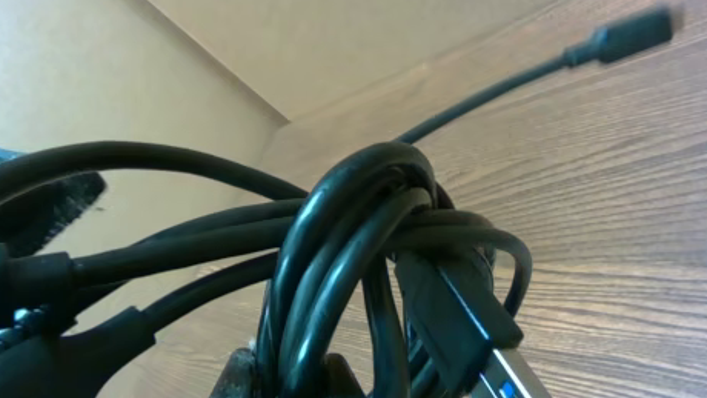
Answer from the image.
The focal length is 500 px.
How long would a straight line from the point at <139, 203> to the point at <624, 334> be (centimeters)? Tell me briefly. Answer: About 85.8 centimeters.
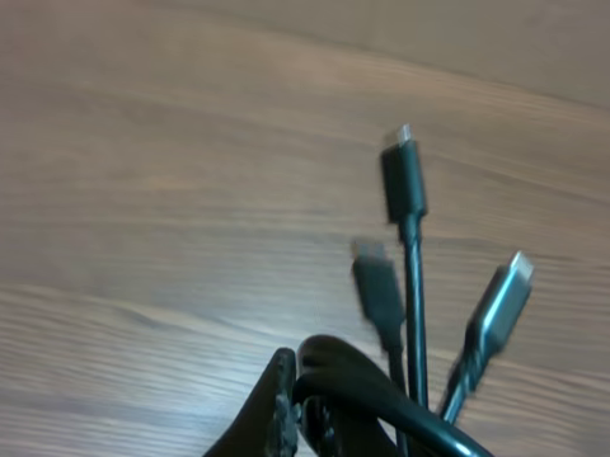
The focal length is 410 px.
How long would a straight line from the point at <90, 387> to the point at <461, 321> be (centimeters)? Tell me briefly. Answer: About 30.5 centimeters.
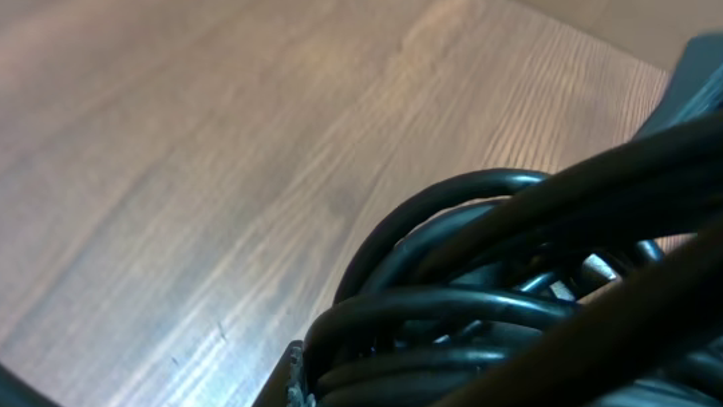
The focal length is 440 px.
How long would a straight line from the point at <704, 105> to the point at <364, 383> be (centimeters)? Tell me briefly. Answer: About 13.8 centimeters.
